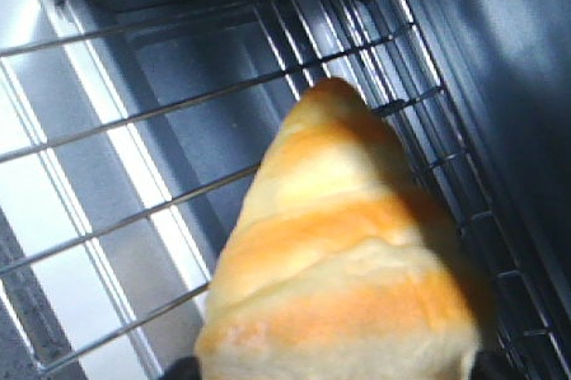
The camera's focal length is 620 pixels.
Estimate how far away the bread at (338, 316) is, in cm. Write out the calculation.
Real size ≈ 6.3 cm
Edge pixels: (208, 308), (488, 326)
Size in pixels = √((488 − 208)² + (326 − 308)²) = 281 px
Depth = focal length × real size / size in pixels = 620 × 6.3 / 281 = 13.9 cm
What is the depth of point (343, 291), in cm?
13.2
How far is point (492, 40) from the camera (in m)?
0.29
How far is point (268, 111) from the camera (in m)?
0.23
